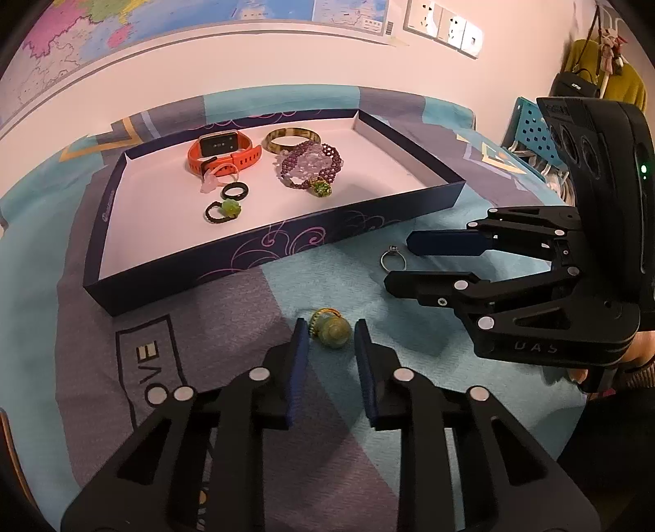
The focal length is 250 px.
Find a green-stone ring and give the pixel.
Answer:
[330, 329]

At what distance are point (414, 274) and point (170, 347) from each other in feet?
0.455

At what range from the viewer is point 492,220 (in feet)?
0.468

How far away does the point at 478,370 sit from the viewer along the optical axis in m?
0.122

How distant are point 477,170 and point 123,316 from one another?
1.349ft

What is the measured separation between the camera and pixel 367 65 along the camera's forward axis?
1.102 feet

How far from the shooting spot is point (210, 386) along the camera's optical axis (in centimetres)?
10.2

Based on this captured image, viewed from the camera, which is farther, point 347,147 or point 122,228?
point 347,147

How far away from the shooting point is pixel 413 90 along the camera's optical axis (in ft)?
1.338

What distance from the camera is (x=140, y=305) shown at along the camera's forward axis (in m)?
0.117

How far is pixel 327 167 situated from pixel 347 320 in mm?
137

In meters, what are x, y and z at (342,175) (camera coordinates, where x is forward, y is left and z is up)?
(0.225, -0.012, 0.083)

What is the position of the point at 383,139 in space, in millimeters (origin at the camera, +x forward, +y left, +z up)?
(272, -65, 150)

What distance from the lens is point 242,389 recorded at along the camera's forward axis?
68 mm

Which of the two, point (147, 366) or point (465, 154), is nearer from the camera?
point (147, 366)

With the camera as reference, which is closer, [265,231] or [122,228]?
[265,231]

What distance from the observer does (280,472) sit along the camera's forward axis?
0.266 feet

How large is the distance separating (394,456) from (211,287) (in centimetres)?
13.4
